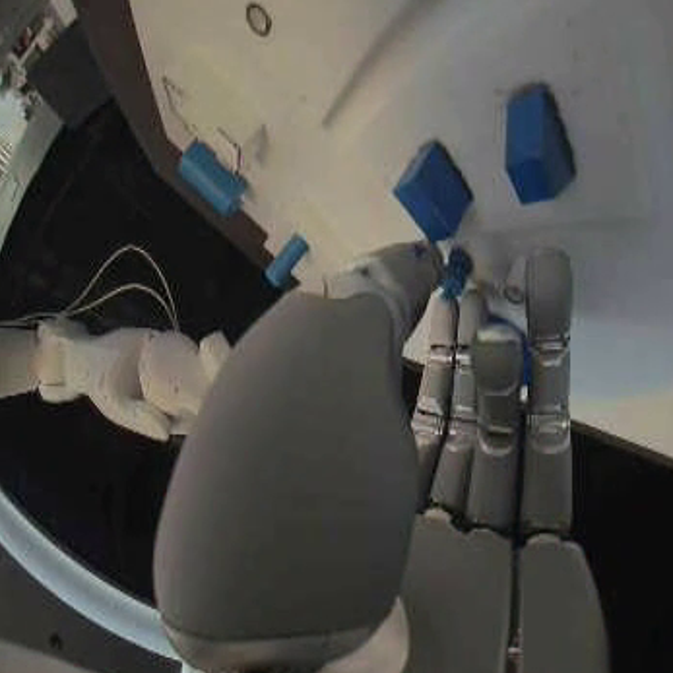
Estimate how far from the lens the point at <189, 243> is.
53.6 centimetres
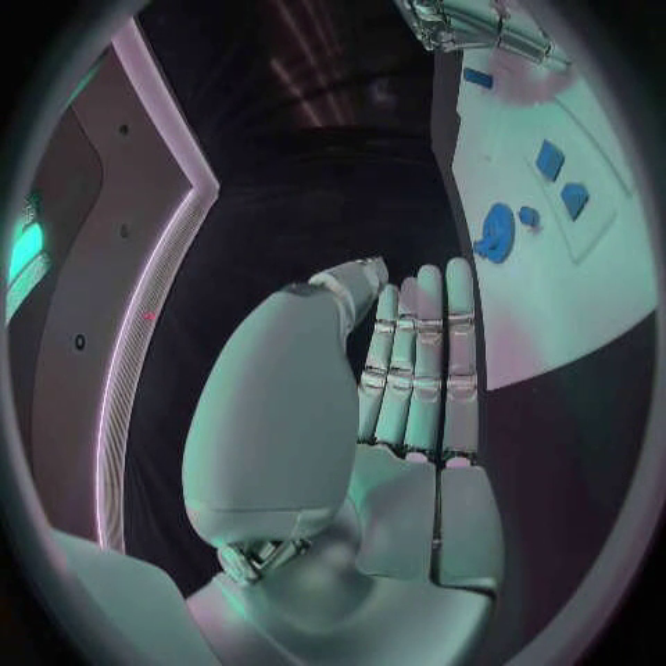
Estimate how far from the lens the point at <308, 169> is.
120.0 centimetres
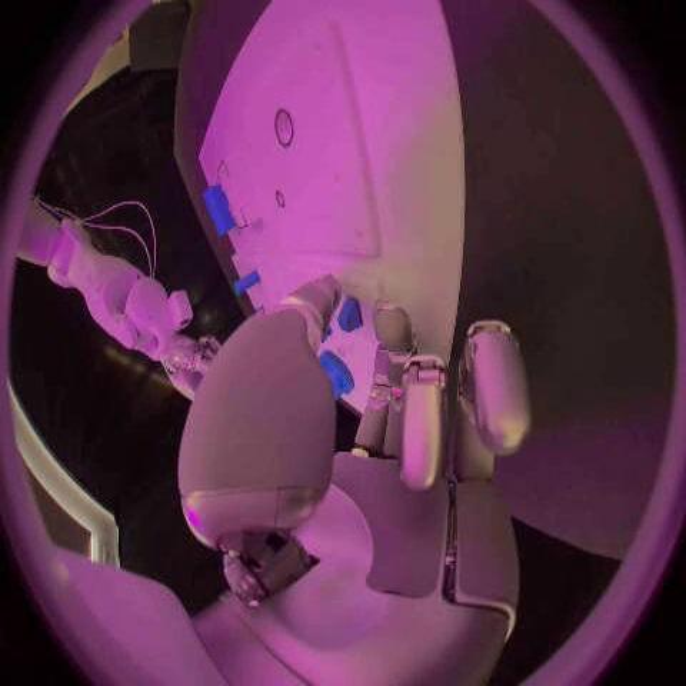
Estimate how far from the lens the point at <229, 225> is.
22.7 centimetres
